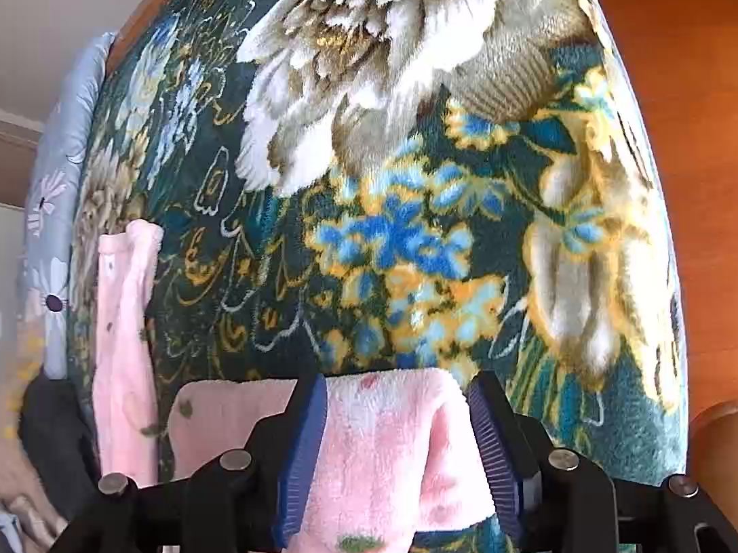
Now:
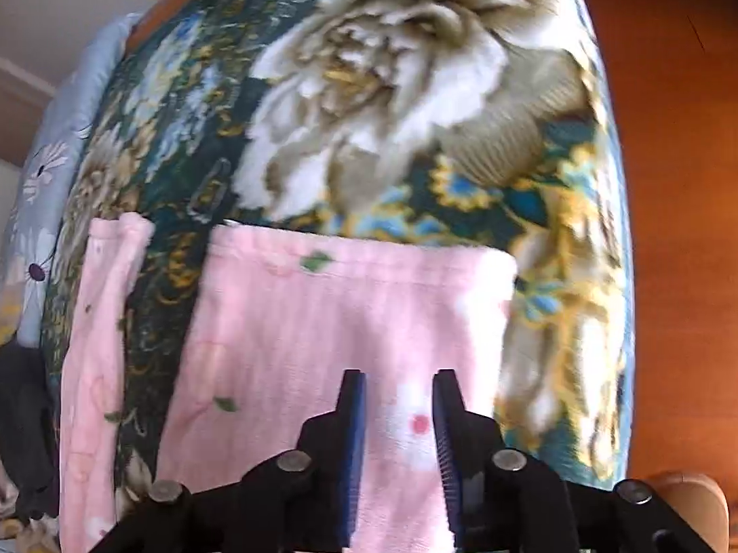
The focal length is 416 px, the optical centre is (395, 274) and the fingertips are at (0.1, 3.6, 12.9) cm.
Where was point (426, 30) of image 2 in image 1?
out of view
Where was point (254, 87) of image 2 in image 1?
[242, 71]
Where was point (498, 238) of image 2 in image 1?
[524, 173]
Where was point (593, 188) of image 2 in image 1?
[612, 109]
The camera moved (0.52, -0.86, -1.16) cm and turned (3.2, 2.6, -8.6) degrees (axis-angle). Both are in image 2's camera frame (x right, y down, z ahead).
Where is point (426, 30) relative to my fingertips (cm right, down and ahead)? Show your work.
Match in image 1: out of view, so can't triangulate
Estimated depth ≈ 21.5 cm
Right of the camera ≈ 1.8 cm
Down from the camera ≈ -14.5 cm
From the fingertips = (right, down, depth) − fingertips = (1.8, -14.5, 21.5) − (0.1, 3.6, 12.9) = (1.7, -18.1, 8.6) cm
Between the fingers? no
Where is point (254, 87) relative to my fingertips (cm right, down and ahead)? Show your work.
Match in image 1: (242, 71)
Lens distortion: too large to triangulate
Estimated depth ≈ 28.5 cm
Right of the camera ≈ -10.9 cm
Down from the camera ≈ -14.5 cm
From the fingertips = (right, down, depth) − fingertips = (-10.9, -14.5, 28.5) − (0.1, 3.6, 12.9) = (-11.0, -18.1, 15.6) cm
Between the fingers? no
